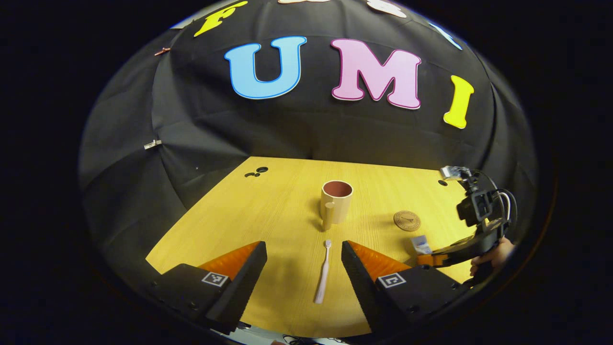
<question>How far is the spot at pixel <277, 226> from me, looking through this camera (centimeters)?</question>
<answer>About 36.8 cm.</answer>
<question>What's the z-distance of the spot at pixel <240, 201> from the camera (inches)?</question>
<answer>About 17.7 in.</answer>
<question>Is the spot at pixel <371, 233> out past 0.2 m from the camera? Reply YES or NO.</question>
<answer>YES.</answer>
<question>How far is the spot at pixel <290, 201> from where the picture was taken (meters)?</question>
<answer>About 0.462 m.</answer>
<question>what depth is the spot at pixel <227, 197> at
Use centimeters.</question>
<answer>About 46.7 cm.</answer>
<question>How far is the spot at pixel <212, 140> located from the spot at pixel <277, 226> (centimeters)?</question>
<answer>About 55.2 cm.</answer>
